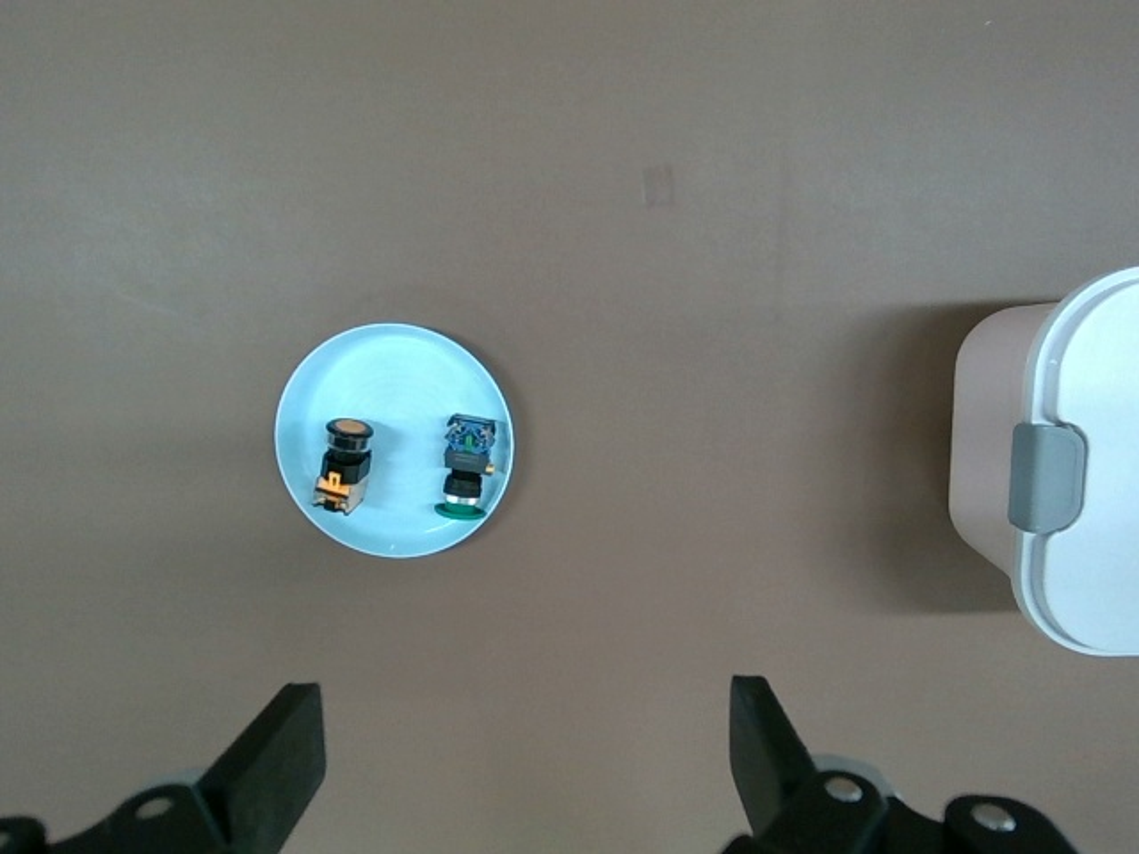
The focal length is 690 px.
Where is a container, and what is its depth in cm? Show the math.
Pixel: (1045, 392)
Endpoints: (1044, 305), (1044, 632)
Size in pixels = 632 − 305 = 327 px
True size ≈ 20.0 cm
Depth = focal length × true size / size in pixels = 690 × 20.0 / 327 = 42.2 cm
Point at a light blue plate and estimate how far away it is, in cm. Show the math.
Pixel: (401, 378)
Endpoints: (276, 441), (513, 441)
Size in pixels = 513 − 276 = 237 px
True size ≈ 18.4 cm
Depth = focal length × true size / size in pixels = 690 × 18.4 / 237 = 53.6 cm
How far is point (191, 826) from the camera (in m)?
0.099
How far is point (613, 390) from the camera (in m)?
0.543
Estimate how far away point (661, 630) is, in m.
0.579
